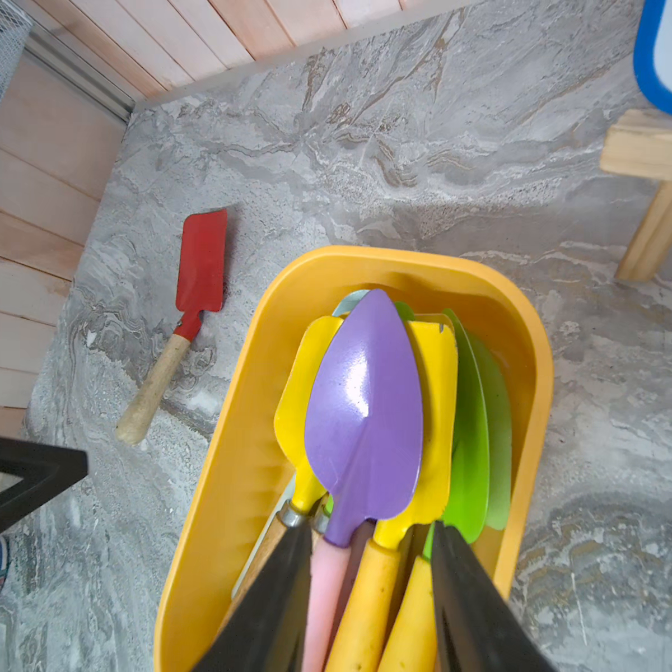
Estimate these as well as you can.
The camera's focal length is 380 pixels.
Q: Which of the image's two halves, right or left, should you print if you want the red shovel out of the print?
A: right
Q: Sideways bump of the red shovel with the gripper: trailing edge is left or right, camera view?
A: right
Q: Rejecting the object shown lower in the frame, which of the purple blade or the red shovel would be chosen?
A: the red shovel
